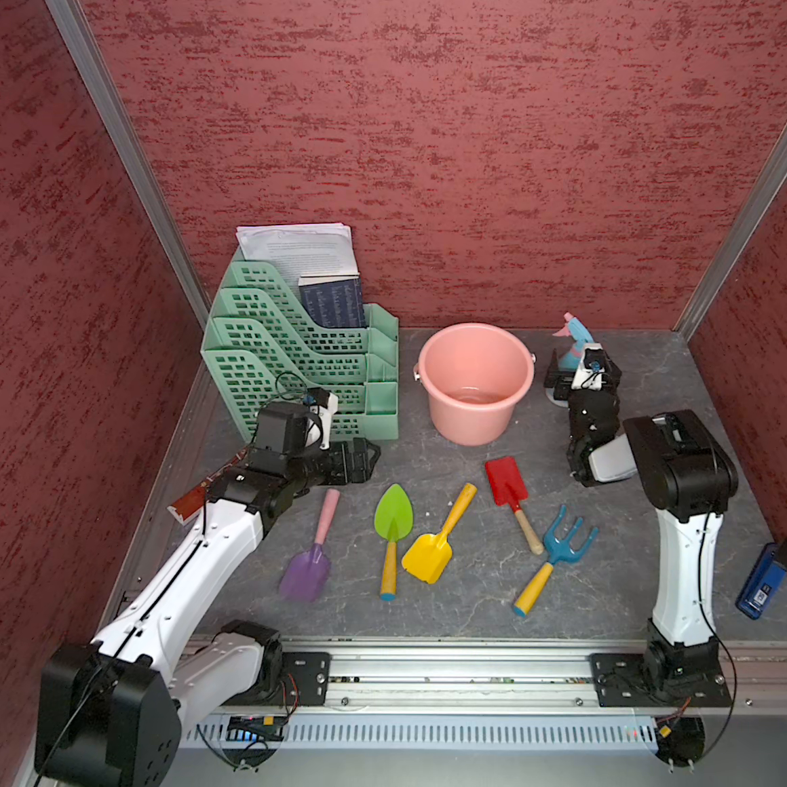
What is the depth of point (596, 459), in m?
0.81
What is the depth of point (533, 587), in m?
0.83
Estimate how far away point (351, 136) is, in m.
0.89
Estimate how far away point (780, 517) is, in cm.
94.3
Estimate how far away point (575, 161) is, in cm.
92.6
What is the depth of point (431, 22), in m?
0.75
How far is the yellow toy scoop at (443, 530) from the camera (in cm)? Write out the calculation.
Edges: (415, 577), (471, 483)
True span ≈ 19.5 cm
Span in pixels = √((471 - 415)² + (577 - 483)²) = 109 px
Focal length ≈ 490 px
Depth = focal length · true span / span in pixels = 490 · 19.5 / 109 = 87.7 cm
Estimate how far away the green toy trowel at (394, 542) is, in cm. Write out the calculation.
Edges: (394, 483), (394, 600)
True span ≈ 21.1 cm
Span in pixels = 600 - 483 = 117 px
Depth = focal length · true span / span in pixels = 490 · 21.1 / 117 = 88.4 cm
